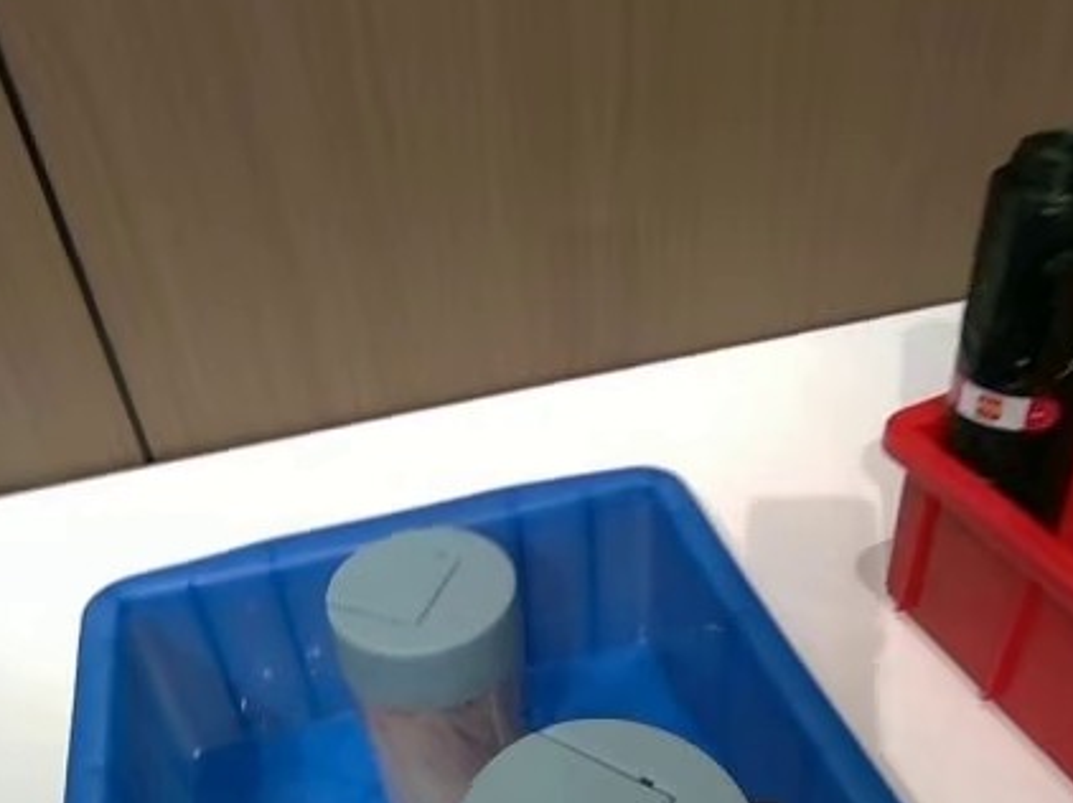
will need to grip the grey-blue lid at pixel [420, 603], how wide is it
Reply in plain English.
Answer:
The real width of the grey-blue lid at pixel [420, 603] is roughly 4.5cm.
